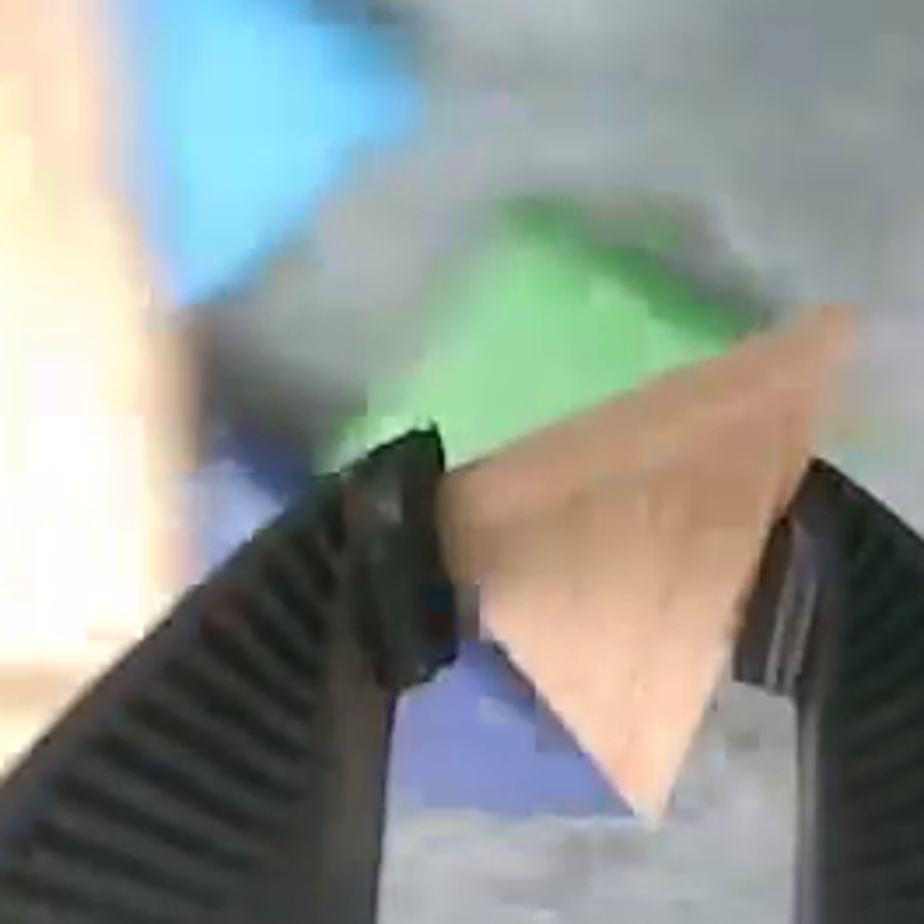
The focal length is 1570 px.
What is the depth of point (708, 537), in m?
0.12
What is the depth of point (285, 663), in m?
0.10
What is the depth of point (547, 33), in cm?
15.2
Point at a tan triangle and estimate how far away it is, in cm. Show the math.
Position in the image: (638, 509)
Endpoints: (491, 454), (755, 565)
Size in pixels = sqrt((755 - 491)^2 + (565 - 454)^2) = 286 px
True size ≈ 2.1 cm
Distance from the camera = focal length * true size / size in pixels = 1570 * 2.1 / 286 = 11.5 cm
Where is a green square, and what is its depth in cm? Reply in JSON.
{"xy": [526, 337], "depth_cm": 15.5}
